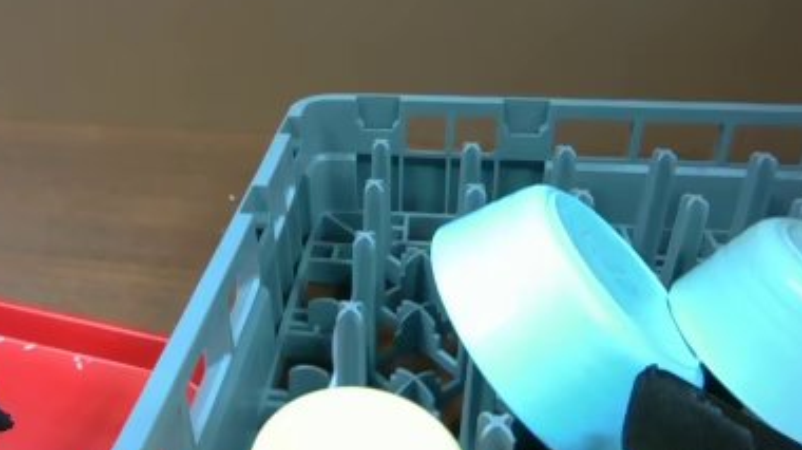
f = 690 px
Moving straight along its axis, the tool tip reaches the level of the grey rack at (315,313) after 23.1 cm.
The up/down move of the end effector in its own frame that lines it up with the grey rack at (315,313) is 16.5 cm down.
